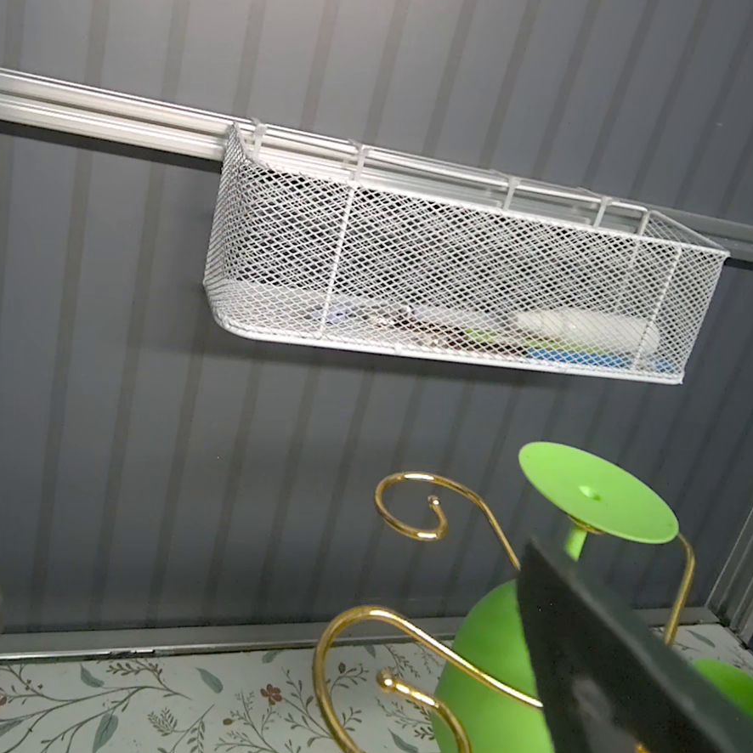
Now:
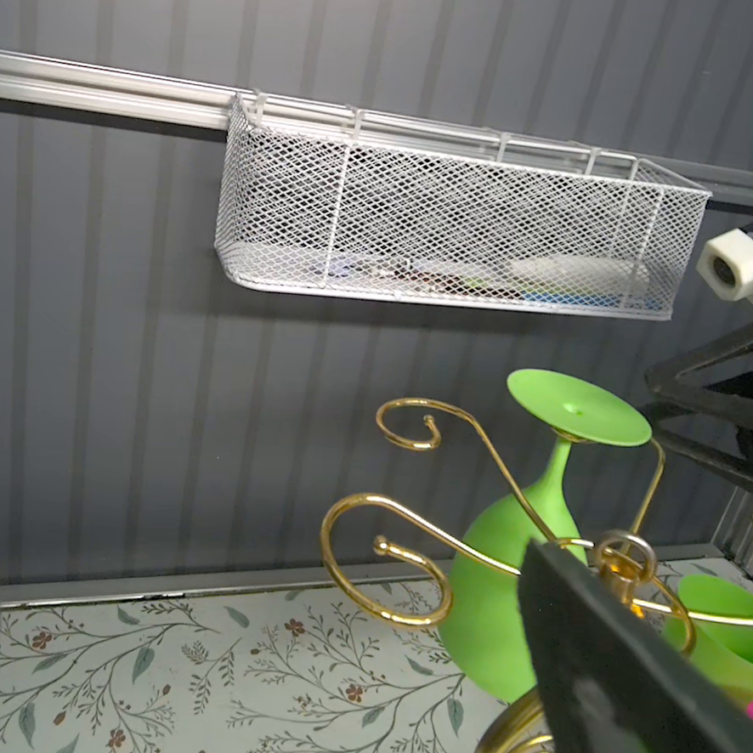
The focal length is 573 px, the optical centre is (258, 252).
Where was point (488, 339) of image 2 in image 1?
[485, 389]
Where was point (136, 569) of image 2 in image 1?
[103, 621]
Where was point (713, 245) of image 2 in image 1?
moved
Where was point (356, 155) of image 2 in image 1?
[359, 196]
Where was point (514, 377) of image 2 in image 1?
[525, 452]
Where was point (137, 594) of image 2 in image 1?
[103, 649]
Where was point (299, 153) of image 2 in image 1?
[297, 190]
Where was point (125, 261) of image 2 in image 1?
[106, 293]
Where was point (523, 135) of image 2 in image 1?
[532, 180]
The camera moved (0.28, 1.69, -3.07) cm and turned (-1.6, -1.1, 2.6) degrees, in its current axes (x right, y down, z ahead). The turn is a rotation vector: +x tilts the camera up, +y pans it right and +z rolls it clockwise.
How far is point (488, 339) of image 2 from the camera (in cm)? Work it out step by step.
Match in image 1: (485, 389)
Lens distortion: small, but non-square pixels can throw off triangulation
Depth by eye ≈ 62.0 cm
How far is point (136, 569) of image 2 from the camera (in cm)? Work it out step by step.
Match in image 1: (103, 621)
Lens distortion: small, but non-square pixels can throw off triangulation
Depth by eye ≈ 61.7 cm
